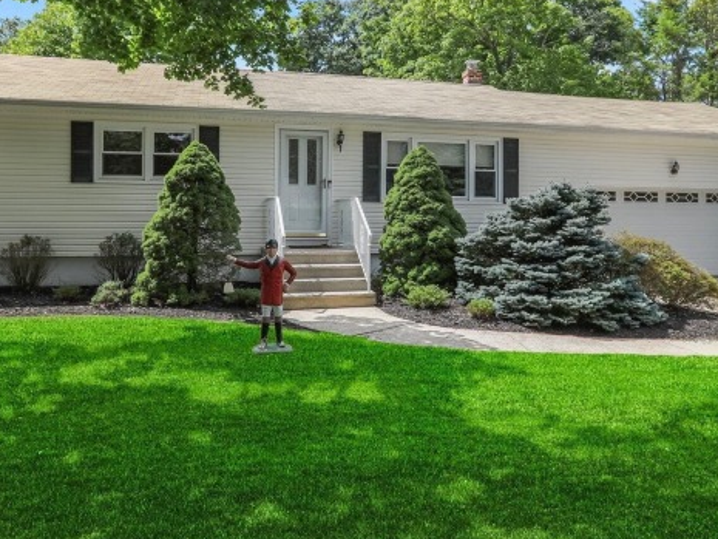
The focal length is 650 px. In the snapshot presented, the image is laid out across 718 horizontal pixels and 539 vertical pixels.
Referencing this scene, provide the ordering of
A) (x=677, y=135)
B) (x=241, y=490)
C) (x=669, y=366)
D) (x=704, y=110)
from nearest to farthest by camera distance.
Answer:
(x=241, y=490) < (x=669, y=366) < (x=677, y=135) < (x=704, y=110)

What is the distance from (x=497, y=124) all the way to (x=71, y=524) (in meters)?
11.3

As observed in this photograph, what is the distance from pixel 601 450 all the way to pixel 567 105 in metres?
12.6

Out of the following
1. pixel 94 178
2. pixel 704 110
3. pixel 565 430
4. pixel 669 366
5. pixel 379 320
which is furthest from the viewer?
pixel 704 110

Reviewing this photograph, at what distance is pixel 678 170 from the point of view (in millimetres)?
14507

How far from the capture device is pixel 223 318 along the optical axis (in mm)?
9167

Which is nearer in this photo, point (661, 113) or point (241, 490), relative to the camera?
point (241, 490)

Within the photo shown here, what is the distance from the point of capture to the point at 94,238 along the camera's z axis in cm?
1157

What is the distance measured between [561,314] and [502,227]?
69.0 inches

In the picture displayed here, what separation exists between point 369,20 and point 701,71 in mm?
16194

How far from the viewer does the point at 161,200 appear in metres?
10.1

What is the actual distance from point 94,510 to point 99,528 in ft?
0.73

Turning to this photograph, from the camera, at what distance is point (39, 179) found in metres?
11.3

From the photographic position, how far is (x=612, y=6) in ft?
93.7

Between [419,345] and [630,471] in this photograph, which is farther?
[419,345]

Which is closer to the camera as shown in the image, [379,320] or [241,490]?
[241,490]

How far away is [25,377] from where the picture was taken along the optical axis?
6.12 m

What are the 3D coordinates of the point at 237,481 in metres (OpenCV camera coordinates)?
(-0.73, 1.26, 4.00)

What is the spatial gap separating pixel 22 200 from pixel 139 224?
1983 mm

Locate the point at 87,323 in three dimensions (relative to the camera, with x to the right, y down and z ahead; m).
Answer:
(-3.45, 0.66, 8.33)

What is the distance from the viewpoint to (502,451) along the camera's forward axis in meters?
4.55

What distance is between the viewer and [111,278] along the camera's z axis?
11.3 metres

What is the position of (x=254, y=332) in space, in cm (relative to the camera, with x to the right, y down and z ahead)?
(-130, 77, 814)
